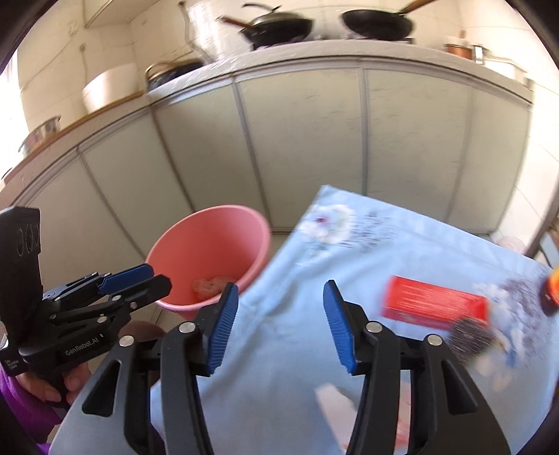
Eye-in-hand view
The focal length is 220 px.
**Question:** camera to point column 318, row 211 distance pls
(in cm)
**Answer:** approximately 34.5 centimeters

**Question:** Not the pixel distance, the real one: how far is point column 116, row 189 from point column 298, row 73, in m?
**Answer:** approximately 0.687 meters

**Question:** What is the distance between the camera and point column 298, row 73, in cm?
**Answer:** approximately 51.6 centimeters

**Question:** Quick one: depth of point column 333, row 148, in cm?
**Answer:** approximately 66.7 centimeters

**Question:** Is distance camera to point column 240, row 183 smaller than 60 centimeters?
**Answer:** no

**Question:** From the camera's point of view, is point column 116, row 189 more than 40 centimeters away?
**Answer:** yes

